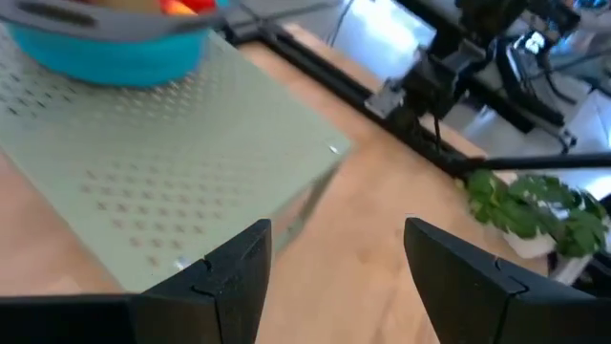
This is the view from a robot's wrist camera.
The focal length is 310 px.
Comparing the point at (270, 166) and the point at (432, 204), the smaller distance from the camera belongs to the point at (270, 166).
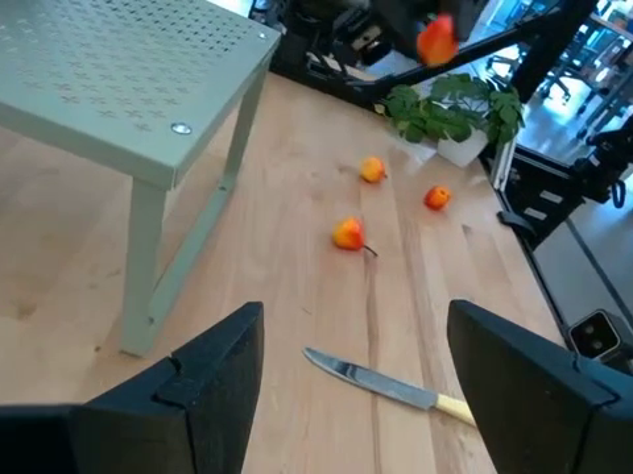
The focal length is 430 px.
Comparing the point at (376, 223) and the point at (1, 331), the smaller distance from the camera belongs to the point at (1, 331).
